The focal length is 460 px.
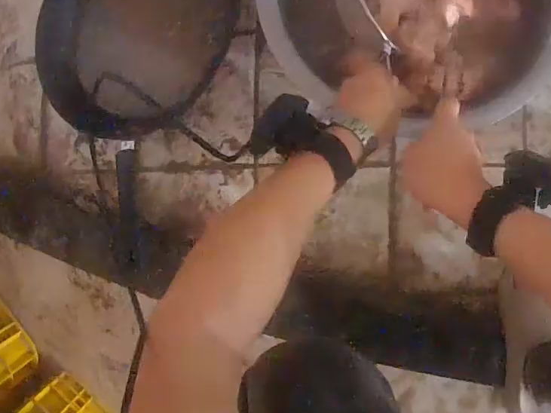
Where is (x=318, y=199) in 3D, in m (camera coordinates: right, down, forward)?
(0.036, -0.006, 0.383)

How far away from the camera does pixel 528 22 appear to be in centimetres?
56.0

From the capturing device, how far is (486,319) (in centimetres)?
65.8

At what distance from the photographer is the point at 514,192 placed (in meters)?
0.318

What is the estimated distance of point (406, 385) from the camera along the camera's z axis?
0.672 metres

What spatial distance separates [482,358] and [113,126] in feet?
2.276

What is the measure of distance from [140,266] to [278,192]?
0.448 metres

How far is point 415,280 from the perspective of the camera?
672mm

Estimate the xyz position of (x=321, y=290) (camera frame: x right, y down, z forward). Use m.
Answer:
(0.067, 0.125, 0.688)

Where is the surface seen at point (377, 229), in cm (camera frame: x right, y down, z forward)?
(15.2, 3.5, 67.5)

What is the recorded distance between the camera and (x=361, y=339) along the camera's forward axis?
68.8 centimetres

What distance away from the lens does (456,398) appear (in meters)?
0.661

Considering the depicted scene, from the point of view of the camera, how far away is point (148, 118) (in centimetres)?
66.0

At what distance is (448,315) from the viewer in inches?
26.25
